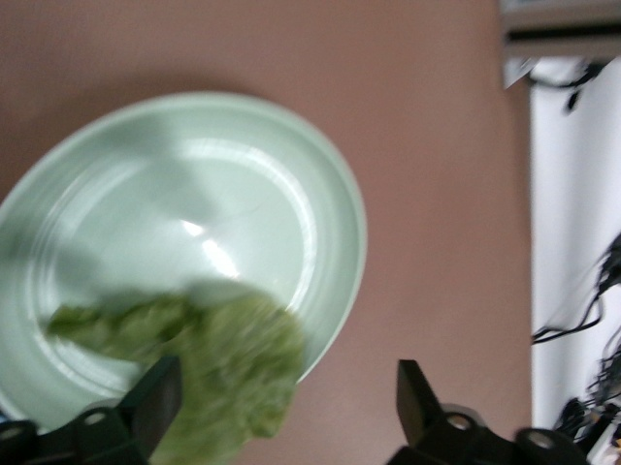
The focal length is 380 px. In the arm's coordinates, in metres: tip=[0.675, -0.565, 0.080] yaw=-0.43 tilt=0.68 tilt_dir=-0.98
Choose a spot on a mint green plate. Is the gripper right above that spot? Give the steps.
Mint green plate: pixel (208, 196)
Spot straight below the gripper: (228, 306)
Error right in the picture ≈ -0.001 m
Error up in the picture ≈ 0.064 m
Picture right, in the arm's axes = (cos(yaw), sin(yaw)) = (cos(-0.43), sin(-0.43)) = (0.909, -0.417)
Picture up, in the arm's axes = (-sin(yaw), cos(yaw)) = (0.417, 0.909)
Move = error right * picture right + error up * picture up = -0.001 * (0.909, -0.417) + 0.064 * (0.417, 0.909) = (0.026, 0.059) m
Goal = tip + move = (0.675, -0.565) + (0.026, 0.059) = (0.701, -0.506) m
Length of the move = sqrt(0.026^2 + 0.059^2) = 0.064 m
Lined up (within 0.02 m)? 0.064 >= 0.02, so no
